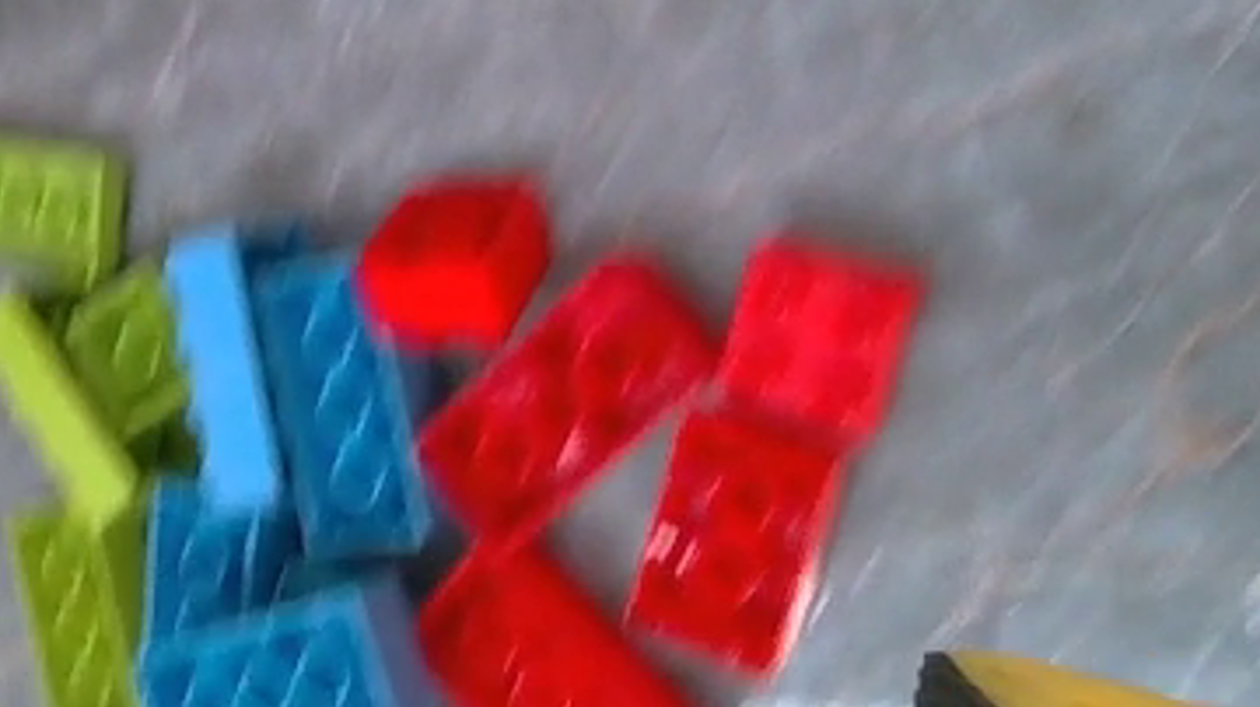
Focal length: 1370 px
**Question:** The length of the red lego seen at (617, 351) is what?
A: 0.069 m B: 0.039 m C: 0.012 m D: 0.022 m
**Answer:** A

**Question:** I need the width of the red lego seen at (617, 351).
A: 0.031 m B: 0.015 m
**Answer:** A

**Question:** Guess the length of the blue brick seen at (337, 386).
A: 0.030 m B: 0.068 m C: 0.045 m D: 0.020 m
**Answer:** B

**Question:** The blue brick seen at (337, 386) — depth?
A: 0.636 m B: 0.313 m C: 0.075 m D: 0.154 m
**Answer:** B

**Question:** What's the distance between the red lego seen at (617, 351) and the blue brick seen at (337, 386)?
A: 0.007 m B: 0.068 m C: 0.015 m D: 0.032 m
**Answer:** B

